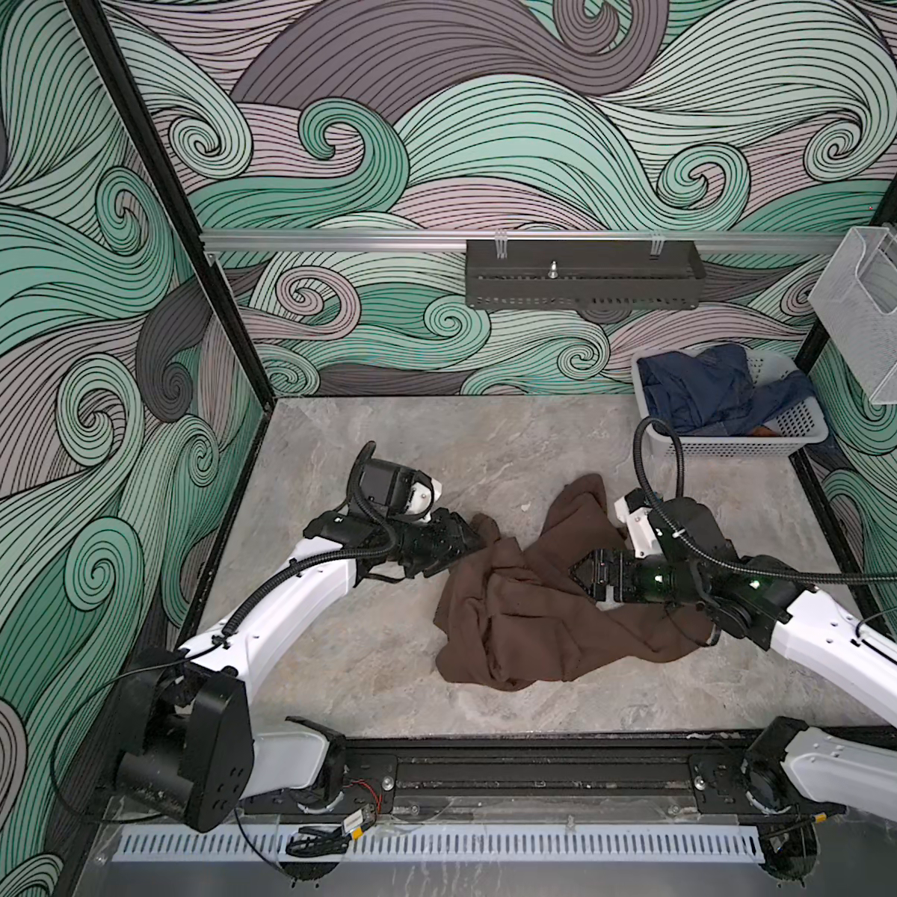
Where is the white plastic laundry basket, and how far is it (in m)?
(701, 401), 1.138 m
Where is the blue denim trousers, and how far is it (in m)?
(712, 391), 1.149 m
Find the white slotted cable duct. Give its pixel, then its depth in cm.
(351, 843), 70.6 cm
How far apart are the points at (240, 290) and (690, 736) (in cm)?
112.4
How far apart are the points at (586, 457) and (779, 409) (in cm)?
42.9
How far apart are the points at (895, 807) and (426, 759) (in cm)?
56.0
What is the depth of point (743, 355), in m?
1.185
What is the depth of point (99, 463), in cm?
77.0
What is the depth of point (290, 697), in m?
0.827
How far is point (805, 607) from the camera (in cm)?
52.1
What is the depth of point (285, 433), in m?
1.184
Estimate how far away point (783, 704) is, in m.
0.825
